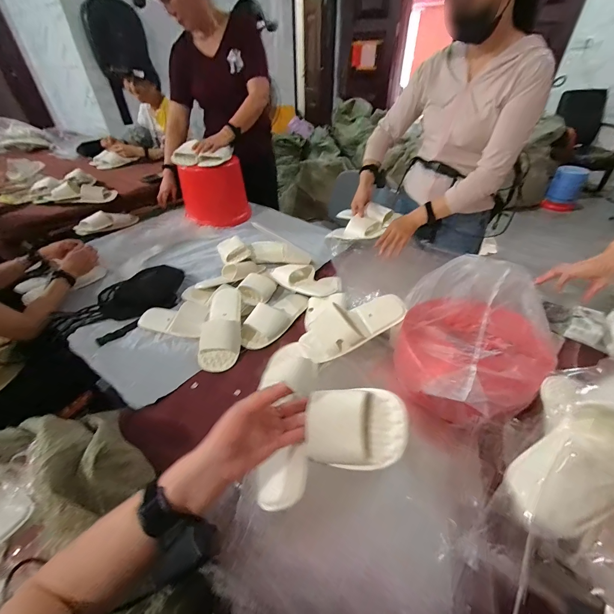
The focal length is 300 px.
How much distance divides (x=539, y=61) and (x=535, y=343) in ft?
2.371

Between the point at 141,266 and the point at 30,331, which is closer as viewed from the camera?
the point at 30,331

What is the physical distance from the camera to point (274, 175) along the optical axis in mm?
1676

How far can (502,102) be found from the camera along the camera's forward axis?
0.822m

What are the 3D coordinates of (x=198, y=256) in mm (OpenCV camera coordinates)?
(-439, -203, 1212)

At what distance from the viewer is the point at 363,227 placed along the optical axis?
1.130m

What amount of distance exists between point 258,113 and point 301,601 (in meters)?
1.574

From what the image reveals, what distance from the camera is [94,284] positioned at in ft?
3.382

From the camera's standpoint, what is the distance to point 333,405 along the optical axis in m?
0.393

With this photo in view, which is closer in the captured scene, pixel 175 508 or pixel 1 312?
pixel 175 508

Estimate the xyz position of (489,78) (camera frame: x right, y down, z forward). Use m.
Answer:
(0.503, -0.630, 0.826)

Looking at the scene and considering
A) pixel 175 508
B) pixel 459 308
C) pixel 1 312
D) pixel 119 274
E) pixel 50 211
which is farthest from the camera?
pixel 50 211

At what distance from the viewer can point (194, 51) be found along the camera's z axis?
1.312 m

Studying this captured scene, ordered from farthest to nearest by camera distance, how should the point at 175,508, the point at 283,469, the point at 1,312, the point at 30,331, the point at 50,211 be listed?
the point at 50,211 → the point at 30,331 → the point at 1,312 → the point at 283,469 → the point at 175,508

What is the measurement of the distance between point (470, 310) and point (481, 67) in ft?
2.417

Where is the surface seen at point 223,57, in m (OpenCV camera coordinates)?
(-0.362, -1.079, 1.296)

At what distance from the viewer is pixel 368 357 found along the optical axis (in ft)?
2.397

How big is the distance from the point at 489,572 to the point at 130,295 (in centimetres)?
101.2

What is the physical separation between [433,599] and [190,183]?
1.446 m

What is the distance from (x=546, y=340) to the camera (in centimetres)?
58.7

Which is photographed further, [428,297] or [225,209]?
[225,209]

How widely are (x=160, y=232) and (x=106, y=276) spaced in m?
0.335

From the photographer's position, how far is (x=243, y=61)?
4.276 ft
